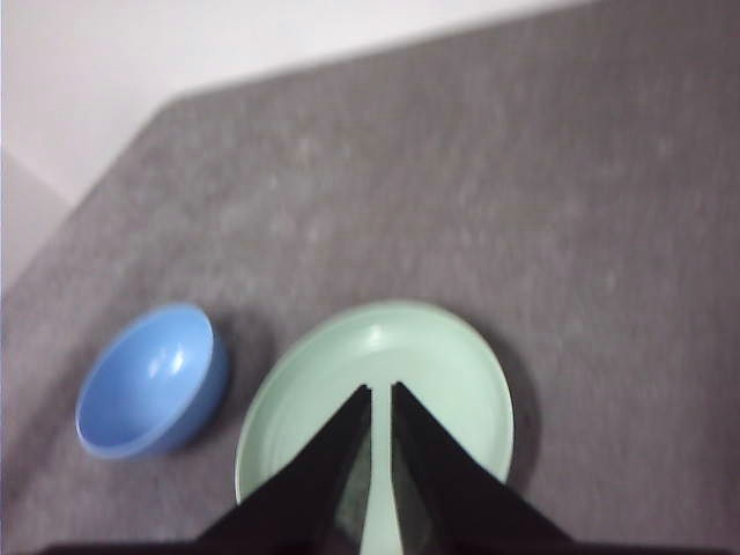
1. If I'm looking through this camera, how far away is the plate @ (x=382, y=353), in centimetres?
That's 40.1 centimetres.
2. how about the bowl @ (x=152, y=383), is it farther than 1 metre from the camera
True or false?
false
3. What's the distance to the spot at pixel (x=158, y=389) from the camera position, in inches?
I'd say 18.9 inches.
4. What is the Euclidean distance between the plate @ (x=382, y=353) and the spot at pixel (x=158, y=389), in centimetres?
roughly 22.4 centimetres
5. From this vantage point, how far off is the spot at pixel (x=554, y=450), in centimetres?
Around 31.2 centimetres.
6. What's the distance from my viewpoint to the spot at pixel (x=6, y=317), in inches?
Approximately 27.8 inches.
